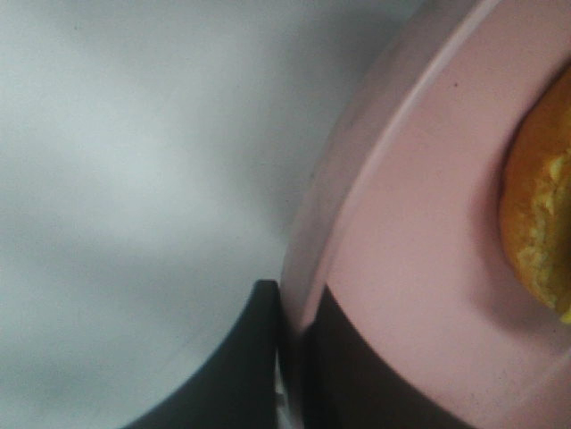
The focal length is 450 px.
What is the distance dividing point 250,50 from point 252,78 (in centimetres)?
1.2

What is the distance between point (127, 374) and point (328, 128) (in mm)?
155

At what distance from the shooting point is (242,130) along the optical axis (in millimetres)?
205

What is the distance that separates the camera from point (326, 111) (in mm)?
224

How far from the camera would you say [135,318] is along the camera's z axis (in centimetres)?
20.8

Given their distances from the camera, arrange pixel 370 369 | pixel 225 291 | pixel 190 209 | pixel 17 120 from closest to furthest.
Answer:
pixel 370 369 < pixel 17 120 < pixel 190 209 < pixel 225 291

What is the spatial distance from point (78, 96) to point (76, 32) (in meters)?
0.023

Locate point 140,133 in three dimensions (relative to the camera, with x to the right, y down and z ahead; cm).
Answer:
(-6.0, -2.6, 18.3)

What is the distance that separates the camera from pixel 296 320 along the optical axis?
0.096m

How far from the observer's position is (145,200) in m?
0.193

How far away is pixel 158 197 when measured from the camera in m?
0.195

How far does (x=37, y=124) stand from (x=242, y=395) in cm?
14.0

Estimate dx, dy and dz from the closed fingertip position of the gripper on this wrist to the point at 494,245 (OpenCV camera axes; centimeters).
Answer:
(7.8, -1.3, 4.7)

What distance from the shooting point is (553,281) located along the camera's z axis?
15.6 cm

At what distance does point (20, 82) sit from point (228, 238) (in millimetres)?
107

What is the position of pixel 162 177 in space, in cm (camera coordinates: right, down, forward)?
(-5.3, -0.9, 19.3)

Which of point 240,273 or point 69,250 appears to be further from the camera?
point 240,273

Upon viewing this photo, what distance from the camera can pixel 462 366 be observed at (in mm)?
173

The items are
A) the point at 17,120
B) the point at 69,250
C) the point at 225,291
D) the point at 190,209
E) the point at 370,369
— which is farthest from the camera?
the point at 225,291

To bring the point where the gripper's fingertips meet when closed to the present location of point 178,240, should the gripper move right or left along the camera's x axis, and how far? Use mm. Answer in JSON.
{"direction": "left", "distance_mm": 50}

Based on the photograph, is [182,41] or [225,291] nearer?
[182,41]

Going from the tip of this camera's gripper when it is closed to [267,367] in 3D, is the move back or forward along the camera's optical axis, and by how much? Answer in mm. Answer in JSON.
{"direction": "back", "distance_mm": 42}

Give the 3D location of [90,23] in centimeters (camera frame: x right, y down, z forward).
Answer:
(-7.1, -6.3, 16.3)

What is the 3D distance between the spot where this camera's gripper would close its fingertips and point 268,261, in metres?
0.115

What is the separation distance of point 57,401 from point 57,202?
0.094 meters

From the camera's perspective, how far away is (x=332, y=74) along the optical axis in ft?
0.719

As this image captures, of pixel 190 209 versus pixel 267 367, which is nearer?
pixel 267 367
